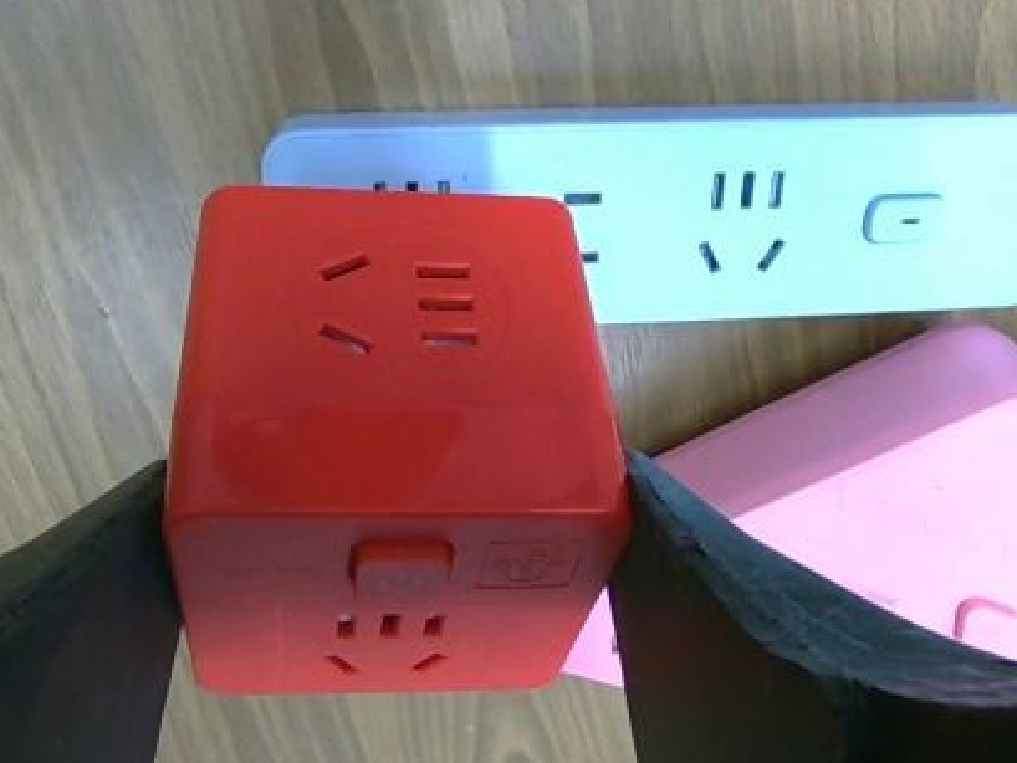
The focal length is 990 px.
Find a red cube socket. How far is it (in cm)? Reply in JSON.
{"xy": [399, 490], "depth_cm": 12.0}
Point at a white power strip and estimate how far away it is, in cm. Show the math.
Pixel: (831, 210)
Opposite edges: (670, 110), (673, 319)
Span in the image = √((673 − 670)² + (319 − 110)²) = 209 px
Real span ≈ 4.5 cm
Depth = focal length × real span ÷ span in the image = 990 × 4.5 ÷ 209 = 21.3 cm
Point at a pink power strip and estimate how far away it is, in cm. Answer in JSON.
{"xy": [908, 475], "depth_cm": 21.5}
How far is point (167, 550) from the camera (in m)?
0.123
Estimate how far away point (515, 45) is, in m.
0.215
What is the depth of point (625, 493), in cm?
12.5
